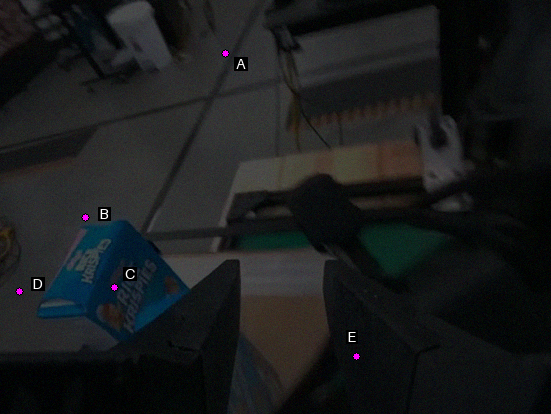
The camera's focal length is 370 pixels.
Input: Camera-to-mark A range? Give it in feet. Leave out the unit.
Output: 11.0
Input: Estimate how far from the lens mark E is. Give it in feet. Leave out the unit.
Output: 0.3
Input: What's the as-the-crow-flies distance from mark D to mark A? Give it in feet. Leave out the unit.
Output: 8.2
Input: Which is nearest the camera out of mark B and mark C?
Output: mark C
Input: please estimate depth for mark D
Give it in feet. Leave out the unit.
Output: 6.4
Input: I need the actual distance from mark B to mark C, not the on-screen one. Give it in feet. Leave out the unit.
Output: 7.6
